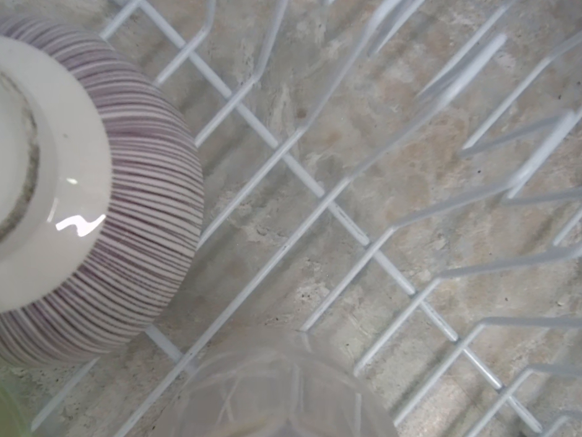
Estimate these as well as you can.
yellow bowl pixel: No yellow bowl in view.
the striped bowl seen at [17, 193] range from camera: 9.6 cm.
depth to the point at [375, 185]: 19.4 cm.
